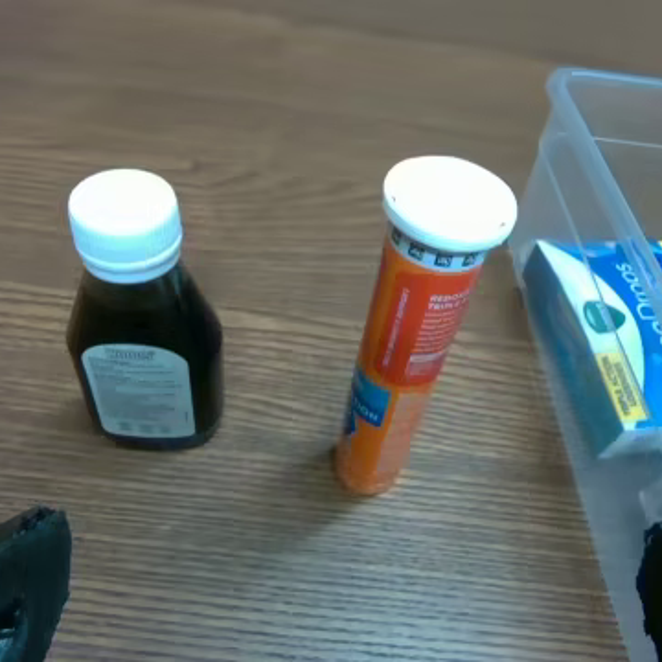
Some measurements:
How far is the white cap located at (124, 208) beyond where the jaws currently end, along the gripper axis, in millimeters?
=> 92 mm.
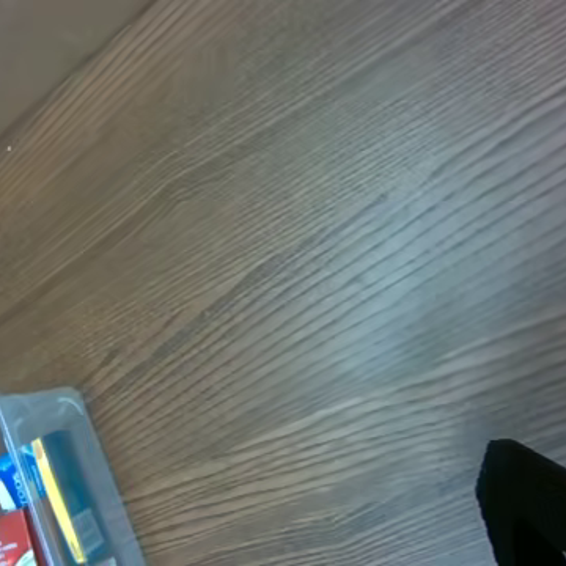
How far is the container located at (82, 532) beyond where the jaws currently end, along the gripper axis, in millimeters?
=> 231 mm.
